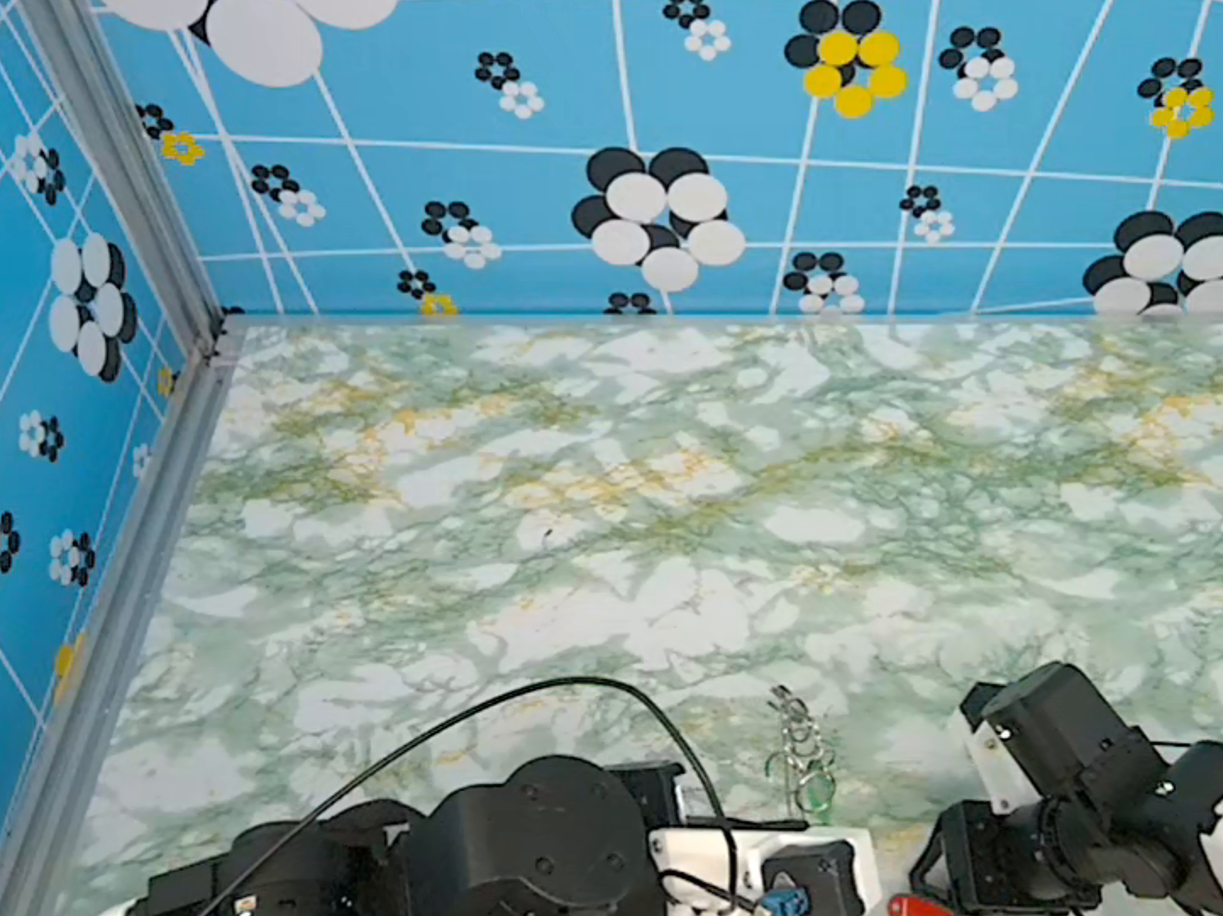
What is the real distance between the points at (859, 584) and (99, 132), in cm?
74.5
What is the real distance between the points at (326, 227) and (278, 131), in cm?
11.3
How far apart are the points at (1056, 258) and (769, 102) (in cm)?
33.5
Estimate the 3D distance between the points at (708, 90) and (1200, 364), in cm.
53.4
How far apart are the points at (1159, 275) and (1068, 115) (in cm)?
22.4
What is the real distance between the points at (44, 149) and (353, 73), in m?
0.25
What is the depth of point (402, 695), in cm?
97.7
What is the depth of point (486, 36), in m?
1.02
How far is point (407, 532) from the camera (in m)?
1.07
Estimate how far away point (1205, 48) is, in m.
1.03
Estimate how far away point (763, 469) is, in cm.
111.3
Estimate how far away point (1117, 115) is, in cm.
109.3
